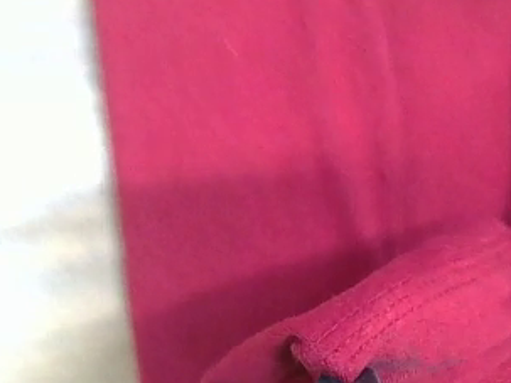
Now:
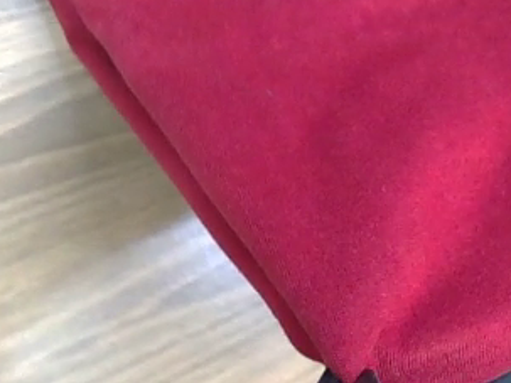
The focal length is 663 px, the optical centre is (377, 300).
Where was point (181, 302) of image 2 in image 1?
out of view
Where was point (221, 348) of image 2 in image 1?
out of view
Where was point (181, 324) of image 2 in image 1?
out of view
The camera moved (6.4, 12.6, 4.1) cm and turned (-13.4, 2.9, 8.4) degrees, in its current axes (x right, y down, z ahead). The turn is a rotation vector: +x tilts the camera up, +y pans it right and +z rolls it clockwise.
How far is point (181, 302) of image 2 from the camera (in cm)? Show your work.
Same point in image 1: out of view, so can't triangulate
Depth: about 26.1 cm
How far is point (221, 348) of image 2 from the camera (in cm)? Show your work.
Same point in image 1: out of view, so can't triangulate
Depth: about 27.4 cm
